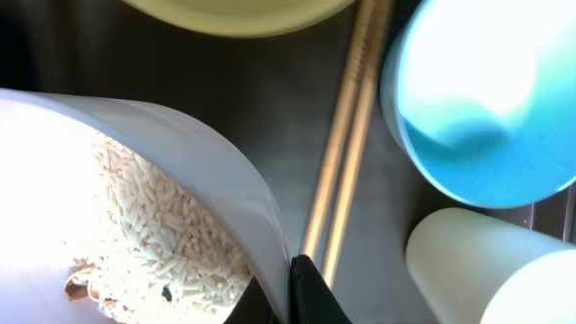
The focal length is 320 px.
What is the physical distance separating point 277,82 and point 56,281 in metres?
0.136

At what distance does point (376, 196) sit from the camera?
0.199 metres

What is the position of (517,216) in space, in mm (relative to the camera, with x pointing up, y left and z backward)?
(-36, -150, -211)

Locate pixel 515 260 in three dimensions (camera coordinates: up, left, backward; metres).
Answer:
(-0.039, -0.091, -0.129)

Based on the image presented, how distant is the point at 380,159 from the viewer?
7.67 inches

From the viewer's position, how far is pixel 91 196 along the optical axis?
122mm

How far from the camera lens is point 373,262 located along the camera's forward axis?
0.683 ft

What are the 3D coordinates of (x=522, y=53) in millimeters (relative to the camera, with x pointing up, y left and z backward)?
(62, -134, -183)

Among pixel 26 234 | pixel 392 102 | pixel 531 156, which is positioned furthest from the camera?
pixel 531 156

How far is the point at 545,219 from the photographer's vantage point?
212mm

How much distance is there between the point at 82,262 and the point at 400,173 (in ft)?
0.559

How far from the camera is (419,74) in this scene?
184 mm

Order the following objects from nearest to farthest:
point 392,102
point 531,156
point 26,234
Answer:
point 26,234 → point 392,102 → point 531,156

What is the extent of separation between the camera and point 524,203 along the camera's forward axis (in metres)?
0.150

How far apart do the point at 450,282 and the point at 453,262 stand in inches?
0.40

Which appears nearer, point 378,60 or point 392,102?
point 392,102

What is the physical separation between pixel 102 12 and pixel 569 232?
314 mm

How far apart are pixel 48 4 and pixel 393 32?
182mm

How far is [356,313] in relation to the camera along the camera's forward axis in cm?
21.4

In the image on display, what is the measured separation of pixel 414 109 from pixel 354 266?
104mm

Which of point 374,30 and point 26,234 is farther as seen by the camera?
point 374,30

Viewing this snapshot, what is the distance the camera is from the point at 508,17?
0.175m

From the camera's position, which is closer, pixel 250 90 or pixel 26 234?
pixel 26 234
